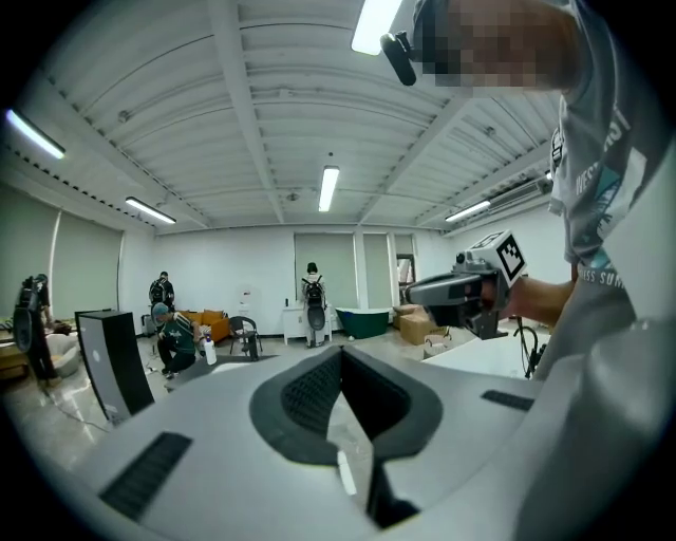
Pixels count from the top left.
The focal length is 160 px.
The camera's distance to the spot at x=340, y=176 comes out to 227cm.
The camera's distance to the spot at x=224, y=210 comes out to 285cm.
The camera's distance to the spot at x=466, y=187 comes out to 238cm.
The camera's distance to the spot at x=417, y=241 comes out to 432cm.
